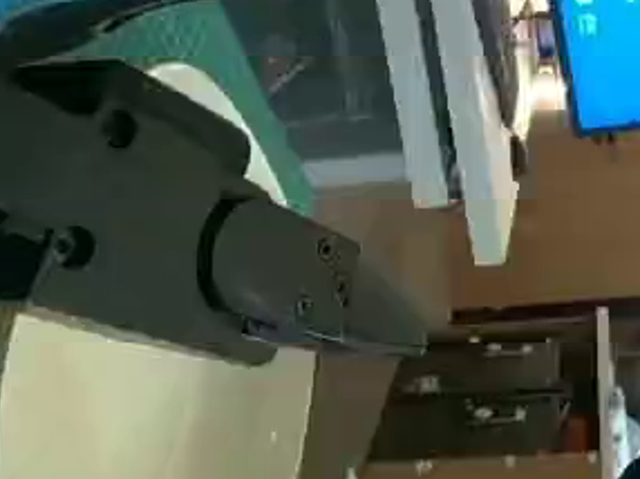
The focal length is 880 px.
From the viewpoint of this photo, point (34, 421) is 0.36 meters away.
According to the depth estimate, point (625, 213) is 3.28 meters from the camera.
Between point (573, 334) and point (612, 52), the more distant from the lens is point (573, 334).
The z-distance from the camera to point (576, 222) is 3.33 meters.
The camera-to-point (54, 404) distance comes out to 0.38 meters.
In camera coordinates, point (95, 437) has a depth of 0.40 meters.
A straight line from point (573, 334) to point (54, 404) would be 2.90 meters long.
